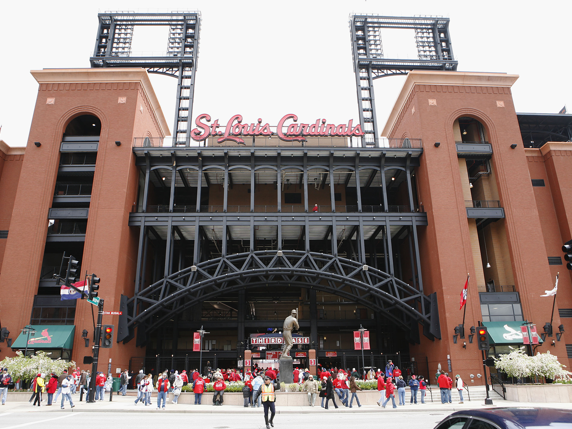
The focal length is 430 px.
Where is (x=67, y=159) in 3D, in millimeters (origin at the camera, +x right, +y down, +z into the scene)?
(-20355, -5159, 40072)

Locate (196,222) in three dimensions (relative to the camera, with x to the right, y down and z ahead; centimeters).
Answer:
(-748, 70, 3612)

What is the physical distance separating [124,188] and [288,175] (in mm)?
15363

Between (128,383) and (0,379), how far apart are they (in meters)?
13.5

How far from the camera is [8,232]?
117 feet

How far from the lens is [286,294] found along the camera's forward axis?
47.5 metres

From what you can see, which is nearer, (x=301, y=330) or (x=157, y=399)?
(x=157, y=399)

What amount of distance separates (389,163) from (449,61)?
16873mm

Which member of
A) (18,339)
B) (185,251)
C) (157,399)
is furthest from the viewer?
(185,251)

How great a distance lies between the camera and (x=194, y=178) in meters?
42.8

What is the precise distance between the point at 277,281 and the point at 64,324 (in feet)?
56.2

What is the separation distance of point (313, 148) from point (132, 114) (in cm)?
1644

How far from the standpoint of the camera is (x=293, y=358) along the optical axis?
3989 cm

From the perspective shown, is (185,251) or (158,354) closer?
(158,354)

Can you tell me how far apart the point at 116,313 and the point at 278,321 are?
653 inches

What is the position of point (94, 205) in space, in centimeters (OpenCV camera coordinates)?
(-1585, -72, 3548)

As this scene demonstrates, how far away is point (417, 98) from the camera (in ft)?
129

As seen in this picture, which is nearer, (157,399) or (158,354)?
(157,399)

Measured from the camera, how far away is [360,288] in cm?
3430

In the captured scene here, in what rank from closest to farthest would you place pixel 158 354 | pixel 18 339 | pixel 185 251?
pixel 18 339
pixel 158 354
pixel 185 251

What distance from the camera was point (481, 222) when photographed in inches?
1567

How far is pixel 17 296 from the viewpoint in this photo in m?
33.2

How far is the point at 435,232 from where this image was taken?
35.4 meters
